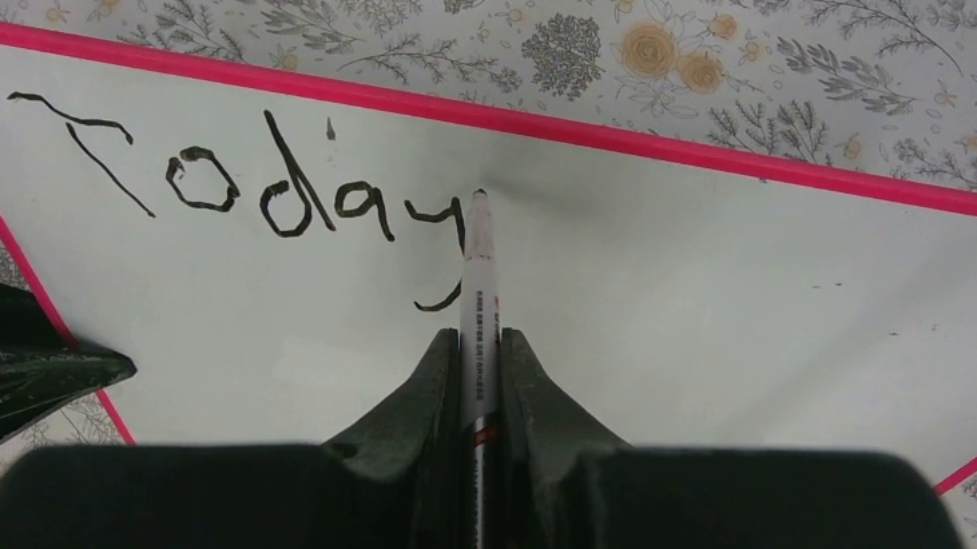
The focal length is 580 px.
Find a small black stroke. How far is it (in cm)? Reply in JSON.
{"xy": [193, 154], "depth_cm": 19.3}
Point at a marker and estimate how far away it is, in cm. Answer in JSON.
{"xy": [476, 548], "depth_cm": 9.1}
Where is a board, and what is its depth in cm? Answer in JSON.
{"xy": [759, 301], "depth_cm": 20.2}
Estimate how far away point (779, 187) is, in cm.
17.1
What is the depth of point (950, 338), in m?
0.20
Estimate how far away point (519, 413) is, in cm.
9.1
